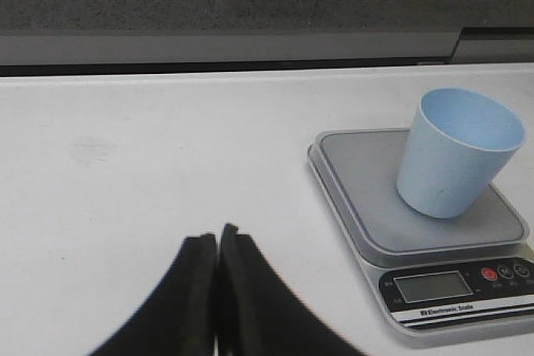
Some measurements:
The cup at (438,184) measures 0.07 m across.
